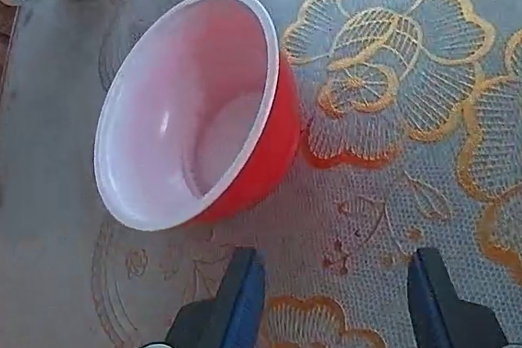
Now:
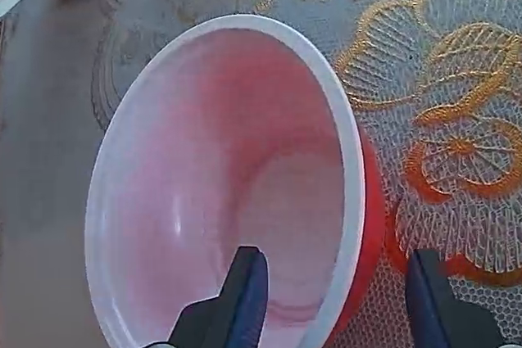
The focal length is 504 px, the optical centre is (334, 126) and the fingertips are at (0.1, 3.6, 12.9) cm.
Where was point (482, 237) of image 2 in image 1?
[363, 137]
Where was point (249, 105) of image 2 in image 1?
[220, 56]
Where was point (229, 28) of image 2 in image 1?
out of view
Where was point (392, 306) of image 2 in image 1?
[300, 188]
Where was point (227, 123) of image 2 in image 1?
[203, 69]
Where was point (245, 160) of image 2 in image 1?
[213, 97]
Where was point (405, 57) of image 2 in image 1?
[326, 30]
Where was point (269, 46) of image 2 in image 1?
[238, 11]
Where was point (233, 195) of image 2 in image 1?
[202, 122]
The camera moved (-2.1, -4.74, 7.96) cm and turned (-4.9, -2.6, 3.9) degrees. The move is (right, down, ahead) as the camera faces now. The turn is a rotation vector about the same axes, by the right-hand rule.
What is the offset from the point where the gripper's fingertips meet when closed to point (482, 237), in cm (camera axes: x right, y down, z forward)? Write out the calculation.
Same point in image 1: (363, 137)
Lens distortion: small
With the camera's turn undone = (363, 137) rotated by (4.9, 2.6, -3.9) degrees = (385, 91)
Parallax in y = 91 − 237 = -146 px
Pixels from centre = 91 − 126 = -35 px
Depth = (focal length × move down − pixels from centre × move ahead) / parallax = (504 × (-4.74) − (-35) × 7.96) / (-146) = (-2388.96 − (-278.6)) / (-146) = -2110.36 / (-146) = 14.5 cm
Right of the camera ≈ 4.5 cm
Down from the camera ≈ 3.3 cm
Offset = (right, down, depth) − fingertips = (4.5, 3.3, 14.5) − (0.1, 3.6, 12.9) = (4.4, -0.3, 1.6) cm
Would the fingertips close on that exact spot? no
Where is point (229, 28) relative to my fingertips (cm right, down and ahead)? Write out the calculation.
Same point in image 1: out of view, so can't triangulate
Estimated depth ≈ 14.4 cm
Right of the camera = (x − centre x) × depth / focal length = (229 − 334) × 14.4 / 504 = -3.0 cm
Down from the camera = (y − centre y) × depth / focal length = (28 − 126) × 14.4 / 504 = -2.8 cm
Offset = (right, down, depth) − fingertips = (-3.0, -2.8, 14.4) − (0.1, 3.6, 12.9) = (-3.1, -6.4, 1.5) cm
Would the fingertips close on that exact spot? no
